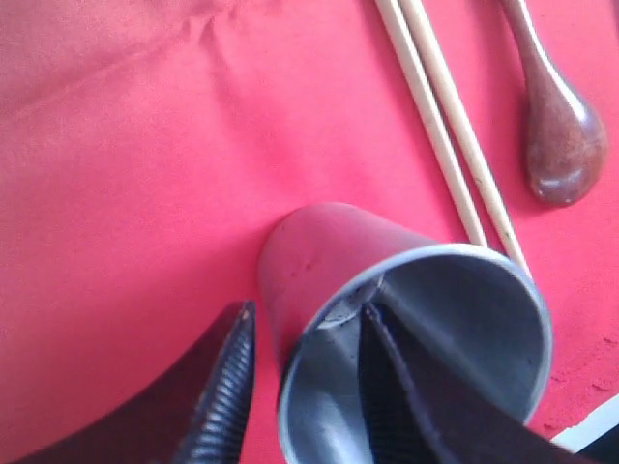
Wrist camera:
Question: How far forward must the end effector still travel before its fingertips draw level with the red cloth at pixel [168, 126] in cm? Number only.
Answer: 6.3

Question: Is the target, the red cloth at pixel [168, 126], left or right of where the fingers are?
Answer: left

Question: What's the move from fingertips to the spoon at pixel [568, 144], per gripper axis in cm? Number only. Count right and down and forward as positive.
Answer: 10.9, -2.6, 10.1

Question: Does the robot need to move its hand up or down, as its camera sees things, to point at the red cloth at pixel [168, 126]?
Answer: up

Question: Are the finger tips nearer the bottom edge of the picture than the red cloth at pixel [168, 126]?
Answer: yes

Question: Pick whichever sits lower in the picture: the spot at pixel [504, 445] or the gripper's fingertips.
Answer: the spot at pixel [504, 445]

